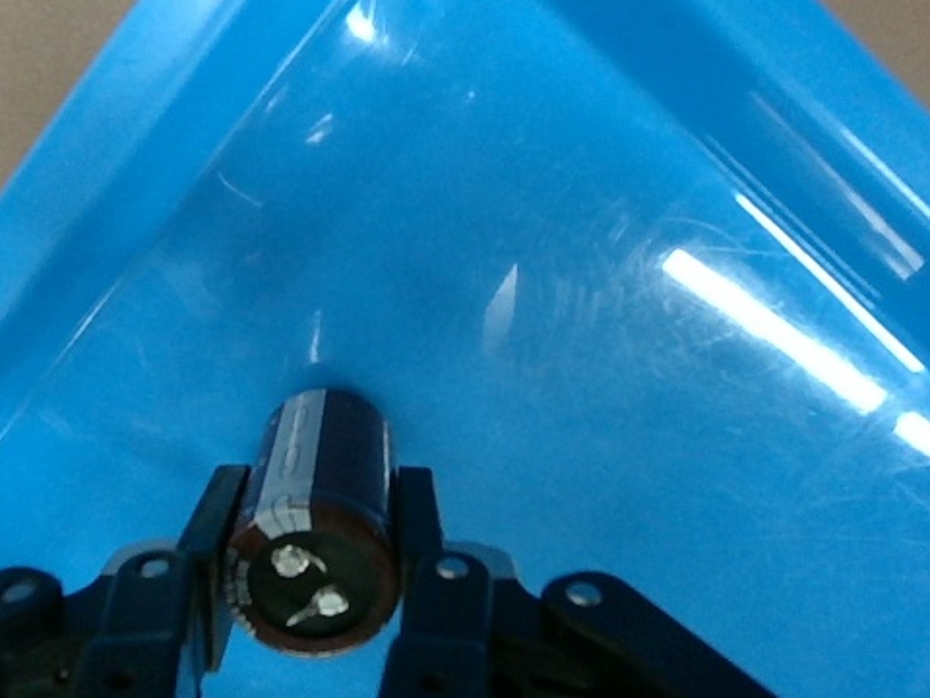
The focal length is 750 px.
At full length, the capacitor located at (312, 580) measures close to 0.052 meters.
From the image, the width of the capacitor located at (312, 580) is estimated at 0.026 meters.
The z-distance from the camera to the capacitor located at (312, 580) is 0.125 meters.
